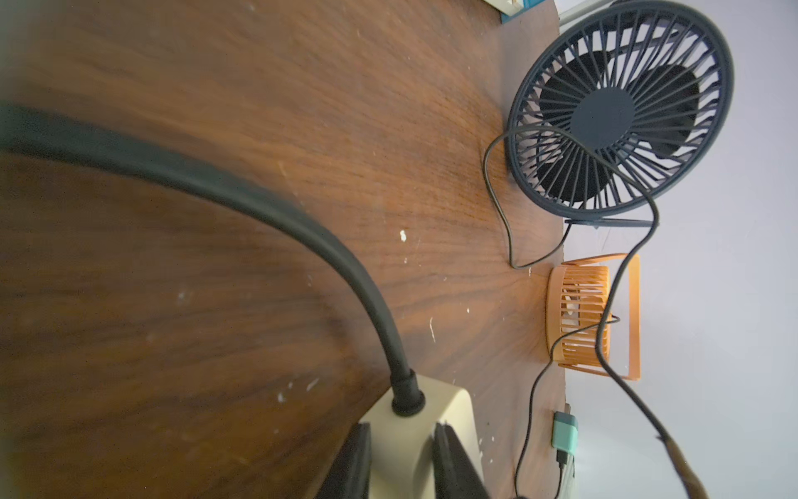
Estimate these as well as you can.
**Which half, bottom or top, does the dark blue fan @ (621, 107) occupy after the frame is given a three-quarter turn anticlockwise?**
Bottom.

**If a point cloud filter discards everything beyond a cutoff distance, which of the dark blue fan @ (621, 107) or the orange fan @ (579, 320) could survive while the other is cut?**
The dark blue fan.

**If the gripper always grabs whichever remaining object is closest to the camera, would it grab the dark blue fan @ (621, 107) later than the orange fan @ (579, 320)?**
No.

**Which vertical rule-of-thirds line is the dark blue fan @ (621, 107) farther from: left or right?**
Left.

